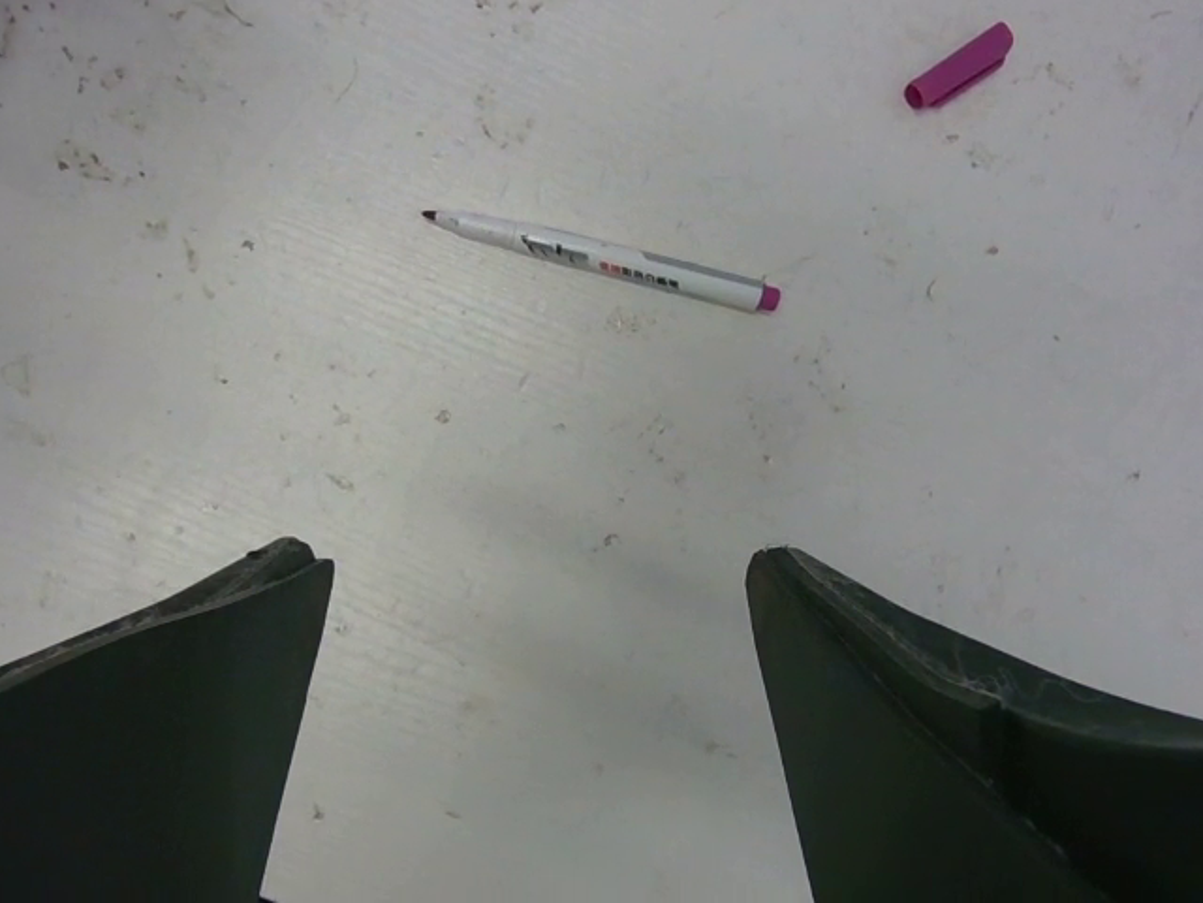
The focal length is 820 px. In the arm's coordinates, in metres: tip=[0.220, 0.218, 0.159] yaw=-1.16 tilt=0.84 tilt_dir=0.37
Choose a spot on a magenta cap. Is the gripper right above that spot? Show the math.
Magenta cap: at (974, 61)
Where the gripper would land: (519, 483)
Offset right in the picture ≈ 0.169 m
Offset up in the picture ≈ 0.159 m
Picture right, in the arm's axes = (cos(yaw), sin(yaw)) = (cos(-1.16), sin(-1.16)) = (0.399, -0.917)
Picture up, in the arm's axes = (-sin(yaw), cos(yaw)) = (0.917, 0.399)
Move = offset right × picture right + offset up × picture up = 0.169 × (0.399, -0.917) + 0.159 × (0.917, 0.399) = (0.213, -0.092) m
New position = tip + move = (0.220, 0.218) + (0.213, -0.092) = (0.433, 0.126) m
Length of the move = √(0.213² + (-0.092)²) = 0.232 m
Lined up (within 0.02 m)? 0.232 ≥ 0.02, so no
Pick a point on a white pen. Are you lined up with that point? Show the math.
White pen: at (593, 254)
Where the gripper would land: (519, 483)
Offset right in the picture ≈ 0.026 m
Offset up in the picture ≈ 0.083 m
Picture right, in the arm's axes = (cos(yaw), sin(yaw)) = (cos(-1.16), sin(-1.16)) = (0.399, -0.917)
Picture up, in the arm's axes = (-sin(yaw), cos(yaw)) = (0.917, 0.399)
Move = offset right × picture right + offset up × picture up = 0.026 × (0.399, -0.917) + 0.083 × (0.917, 0.399) = (0.086, 0.009) m
New position = tip + move = (0.220, 0.218) + (0.086, 0.009) = (0.306, 0.227) m
Length of the move = √(0.086² + 0.009²) = 0.086 m
Lined up (within 0.02 m)? 0.086 ≥ 0.02, so no
